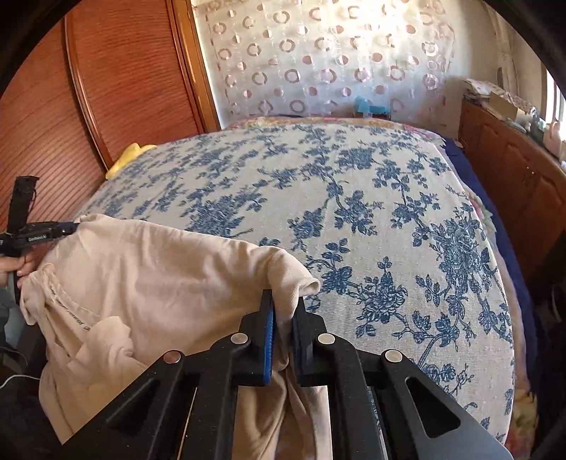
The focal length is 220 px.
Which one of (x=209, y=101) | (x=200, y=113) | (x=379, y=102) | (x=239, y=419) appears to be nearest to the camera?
(x=239, y=419)

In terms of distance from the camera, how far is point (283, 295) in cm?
10.8

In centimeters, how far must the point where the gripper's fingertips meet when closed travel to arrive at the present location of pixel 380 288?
6.3

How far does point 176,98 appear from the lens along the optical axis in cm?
94.9

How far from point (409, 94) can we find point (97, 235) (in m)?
2.073

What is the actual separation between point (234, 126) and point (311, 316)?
1.427 metres

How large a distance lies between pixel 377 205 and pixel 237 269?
13.5 cm

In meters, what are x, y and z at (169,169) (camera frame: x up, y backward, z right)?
(0.127, -0.336, -0.199)

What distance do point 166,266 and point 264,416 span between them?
0.135 m

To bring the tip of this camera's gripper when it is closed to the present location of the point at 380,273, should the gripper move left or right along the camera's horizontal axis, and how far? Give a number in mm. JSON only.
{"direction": "right", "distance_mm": 66}

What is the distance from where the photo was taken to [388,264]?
0.141 m

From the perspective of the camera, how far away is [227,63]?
5.039 ft

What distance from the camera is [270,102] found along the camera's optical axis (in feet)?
5.827

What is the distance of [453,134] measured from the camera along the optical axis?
1.319m

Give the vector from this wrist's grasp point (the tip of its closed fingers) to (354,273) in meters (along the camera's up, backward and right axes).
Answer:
(0.015, -0.012, 0.048)

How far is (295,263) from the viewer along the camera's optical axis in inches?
4.91

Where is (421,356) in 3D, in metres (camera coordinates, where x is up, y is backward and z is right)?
(-0.066, -0.094, 0.080)

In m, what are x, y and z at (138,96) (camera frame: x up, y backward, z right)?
(0.709, -0.716, -0.699)

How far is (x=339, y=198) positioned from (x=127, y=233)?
0.230 meters

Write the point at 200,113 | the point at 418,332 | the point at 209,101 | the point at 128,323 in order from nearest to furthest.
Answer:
the point at 418,332, the point at 128,323, the point at 200,113, the point at 209,101

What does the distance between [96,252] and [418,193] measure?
0.368 meters

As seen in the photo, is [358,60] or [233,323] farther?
[358,60]

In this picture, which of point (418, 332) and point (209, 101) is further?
point (209, 101)

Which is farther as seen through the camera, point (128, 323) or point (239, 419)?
point (128, 323)

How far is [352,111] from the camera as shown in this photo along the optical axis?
161.9 cm

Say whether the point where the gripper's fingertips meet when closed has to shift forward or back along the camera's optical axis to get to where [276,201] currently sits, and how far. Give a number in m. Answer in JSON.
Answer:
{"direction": "forward", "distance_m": 0.082}

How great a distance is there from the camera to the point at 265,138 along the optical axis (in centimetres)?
33.8
